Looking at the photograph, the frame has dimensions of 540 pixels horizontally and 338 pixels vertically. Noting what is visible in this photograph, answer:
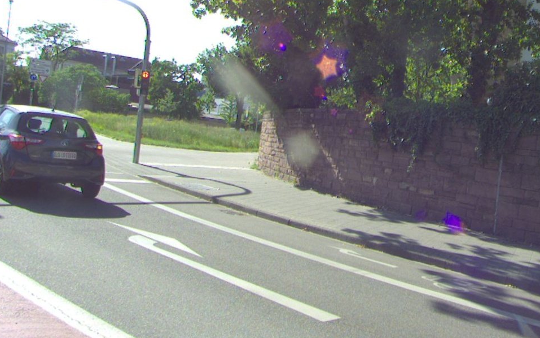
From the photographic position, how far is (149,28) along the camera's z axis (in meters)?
20.3

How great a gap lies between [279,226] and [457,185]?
4057 millimetres

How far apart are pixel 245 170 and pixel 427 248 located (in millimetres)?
13404

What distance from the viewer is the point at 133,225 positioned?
890cm

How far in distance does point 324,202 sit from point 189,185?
3.69 metres

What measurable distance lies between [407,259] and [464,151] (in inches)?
153

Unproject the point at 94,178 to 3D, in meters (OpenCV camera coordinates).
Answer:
(-3.12, 0.16, 10.84)

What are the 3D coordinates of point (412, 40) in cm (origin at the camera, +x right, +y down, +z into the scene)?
(403, -353, 1538)

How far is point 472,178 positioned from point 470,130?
998mm

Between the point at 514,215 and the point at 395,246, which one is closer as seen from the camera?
the point at 395,246

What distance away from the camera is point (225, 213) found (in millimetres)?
11846

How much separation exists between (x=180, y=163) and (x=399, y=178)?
11.7 metres

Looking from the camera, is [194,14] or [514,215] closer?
[514,215]

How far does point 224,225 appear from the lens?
32.8 feet

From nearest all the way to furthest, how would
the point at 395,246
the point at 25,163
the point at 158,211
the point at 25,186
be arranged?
the point at 395,246
the point at 25,163
the point at 158,211
the point at 25,186

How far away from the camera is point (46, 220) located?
8576 mm

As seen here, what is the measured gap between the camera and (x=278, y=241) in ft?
29.4

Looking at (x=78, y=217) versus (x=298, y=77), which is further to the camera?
(x=298, y=77)

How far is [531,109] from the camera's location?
1037cm

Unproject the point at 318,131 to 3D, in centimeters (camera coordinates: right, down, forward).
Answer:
(149, -108, 1678)

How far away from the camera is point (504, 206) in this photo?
1073 centimetres

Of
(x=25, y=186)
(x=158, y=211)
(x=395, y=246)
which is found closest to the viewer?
(x=395, y=246)

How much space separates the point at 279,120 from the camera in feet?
66.9
